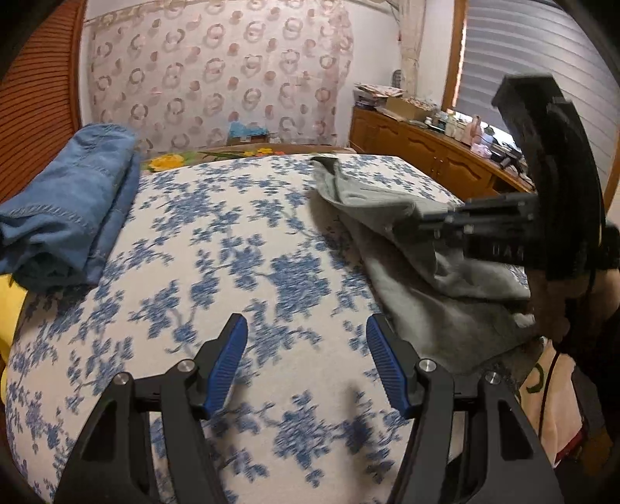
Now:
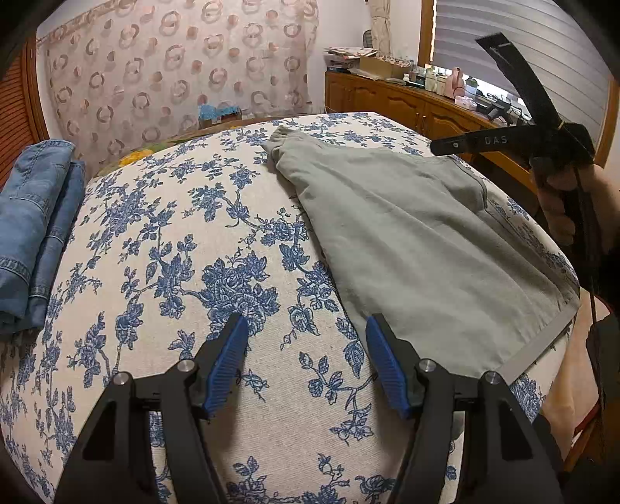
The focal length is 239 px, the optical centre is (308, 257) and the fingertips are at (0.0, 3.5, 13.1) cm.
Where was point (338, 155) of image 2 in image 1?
[368, 192]
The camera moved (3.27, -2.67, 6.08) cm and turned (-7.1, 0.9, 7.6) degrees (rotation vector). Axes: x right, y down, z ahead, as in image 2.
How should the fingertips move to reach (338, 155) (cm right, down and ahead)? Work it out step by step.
Same point in image 1: (368, 192)
Lens distortion: too large to triangulate
Depth by eye ≈ 23.2 cm
Right of the camera ≈ 3.1 cm
Down from the camera ≈ -10.6 cm
From the fingertips = (right, down, depth) - fingertips = (3.1, -10.6, 23.2) - (0.0, 3.5, 13.1) = (3.1, -14.1, 10.1) cm
Would closing now pinch that exact spot? no
